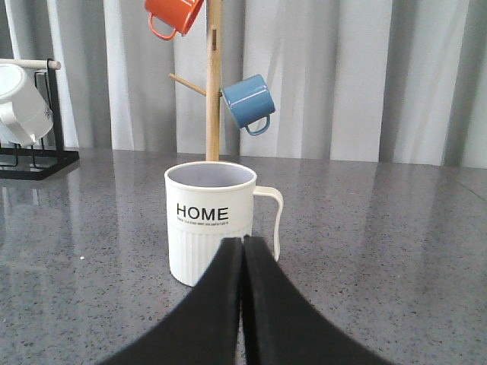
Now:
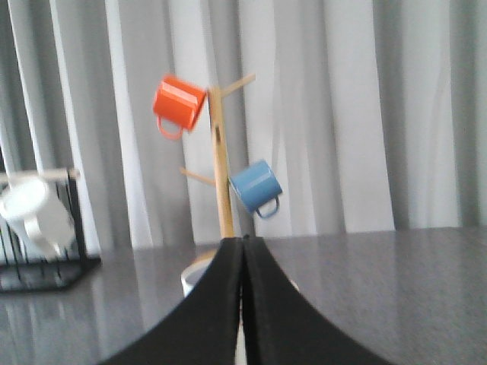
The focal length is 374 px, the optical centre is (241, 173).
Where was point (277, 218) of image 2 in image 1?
[265, 137]
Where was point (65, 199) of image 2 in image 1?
[43, 89]
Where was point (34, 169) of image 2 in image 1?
[10, 56]
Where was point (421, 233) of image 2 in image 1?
[403, 167]
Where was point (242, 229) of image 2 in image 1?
[227, 144]
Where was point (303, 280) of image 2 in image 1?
[281, 195]
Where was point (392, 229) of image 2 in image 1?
[375, 160]
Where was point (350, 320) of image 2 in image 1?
[321, 233]
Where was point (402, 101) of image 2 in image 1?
[412, 27]
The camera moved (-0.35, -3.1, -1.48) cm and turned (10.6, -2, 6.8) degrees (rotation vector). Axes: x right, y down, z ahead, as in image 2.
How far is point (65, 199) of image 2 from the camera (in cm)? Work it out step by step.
In image 1: (43, 89)
Lens distortion: small
Without the rotation = (43, 89) rotated by (-10.6, 2, -6.8) degrees = (59, 182)
Parallax in y = 182 - 199 = -17 px
Pixels from centre = 182 - 173 = 9 px
Depth = (focal length * move down - pixels from centre * move ahead) / parallax = (374 * (-3.1) - 9 * (-1.48)) / (-17) = (-1159.4 - (-13.32)) / (-17) = -1146.08 / (-17) = 67.4 cm
